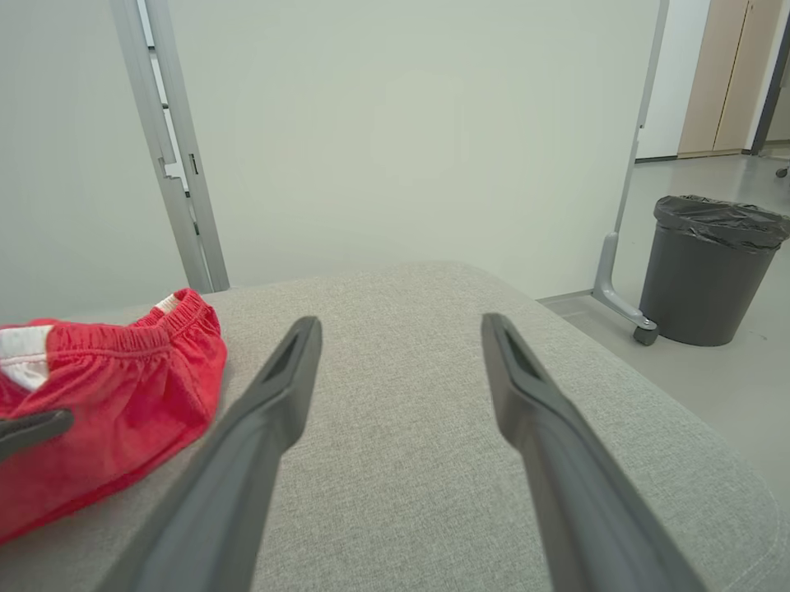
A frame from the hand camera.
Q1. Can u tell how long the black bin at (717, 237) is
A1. 34.9 cm.

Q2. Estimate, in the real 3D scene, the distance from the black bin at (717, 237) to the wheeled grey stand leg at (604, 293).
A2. 31.1 cm.

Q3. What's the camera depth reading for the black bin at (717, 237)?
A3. 85.3 cm.

